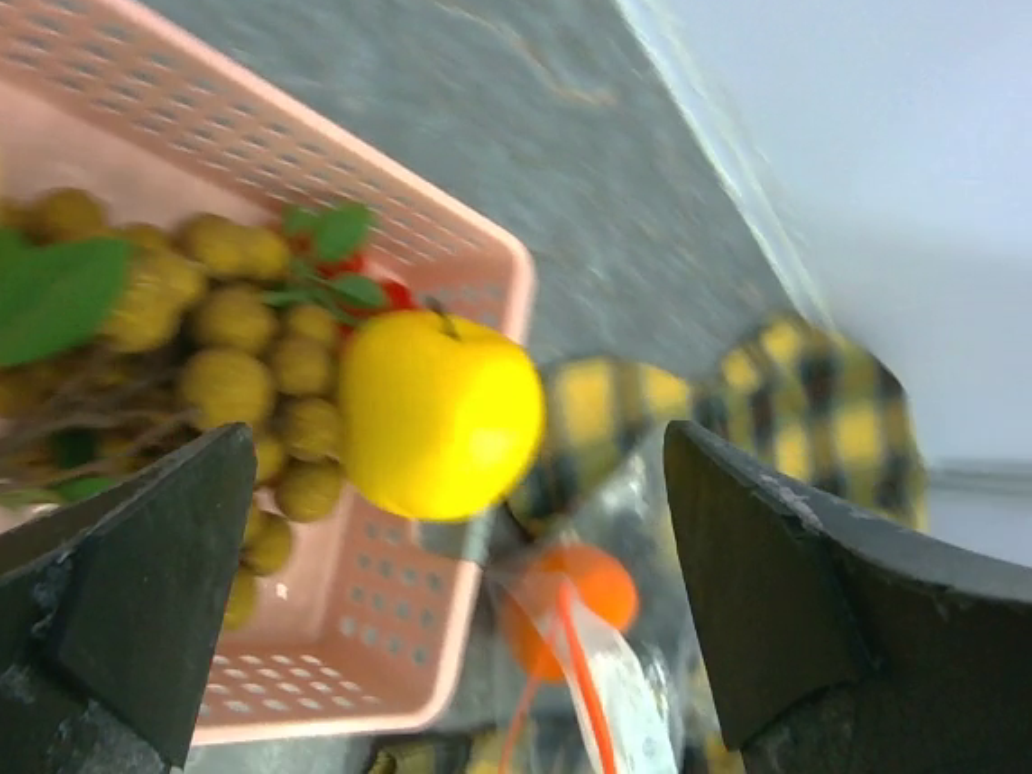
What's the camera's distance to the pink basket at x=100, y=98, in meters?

0.252 m

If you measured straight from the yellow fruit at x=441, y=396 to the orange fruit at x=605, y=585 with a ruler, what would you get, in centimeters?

19.8 cm

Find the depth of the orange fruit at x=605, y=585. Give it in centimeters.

37.9 cm

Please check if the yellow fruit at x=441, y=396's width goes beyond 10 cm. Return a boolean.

false

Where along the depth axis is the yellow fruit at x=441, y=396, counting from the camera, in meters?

0.239 m

